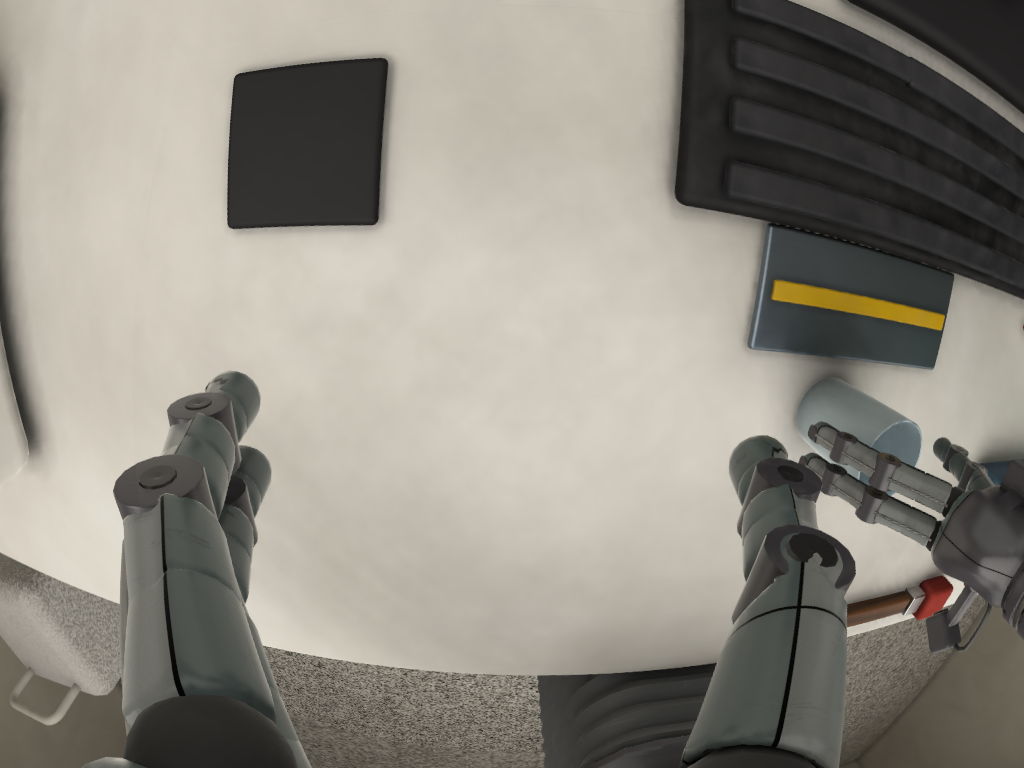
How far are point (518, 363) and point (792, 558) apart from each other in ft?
0.94

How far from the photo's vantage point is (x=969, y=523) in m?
0.16

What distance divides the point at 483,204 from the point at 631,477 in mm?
244

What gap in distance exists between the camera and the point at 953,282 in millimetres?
329

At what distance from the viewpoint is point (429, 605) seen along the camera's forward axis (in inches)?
17.18

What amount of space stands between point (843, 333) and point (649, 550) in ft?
0.85

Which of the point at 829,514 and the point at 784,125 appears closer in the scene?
the point at 784,125

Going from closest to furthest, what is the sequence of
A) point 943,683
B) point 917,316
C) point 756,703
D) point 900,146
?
1. point 756,703
2. point 900,146
3. point 917,316
4. point 943,683

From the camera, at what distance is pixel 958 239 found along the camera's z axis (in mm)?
284

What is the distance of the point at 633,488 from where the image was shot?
1.287 feet

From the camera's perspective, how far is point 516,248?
32.2 centimetres

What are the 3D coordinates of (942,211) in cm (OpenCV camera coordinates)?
(38.1, -15.3, 28.7)

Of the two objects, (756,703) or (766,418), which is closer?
(756,703)

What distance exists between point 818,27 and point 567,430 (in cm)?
37.1

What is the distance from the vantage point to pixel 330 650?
1.527ft

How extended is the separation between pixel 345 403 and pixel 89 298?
27.8 cm

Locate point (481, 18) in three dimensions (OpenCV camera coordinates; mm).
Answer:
(-21, -249, 264)

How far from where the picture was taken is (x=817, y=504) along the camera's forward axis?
0.41m

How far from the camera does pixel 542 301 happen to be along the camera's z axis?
0.34 metres

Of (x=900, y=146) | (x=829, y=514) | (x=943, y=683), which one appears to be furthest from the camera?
(x=943, y=683)

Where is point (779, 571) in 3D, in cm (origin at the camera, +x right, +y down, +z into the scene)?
(4.7, 3.3, 7.1)

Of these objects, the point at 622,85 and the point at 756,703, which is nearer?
the point at 756,703
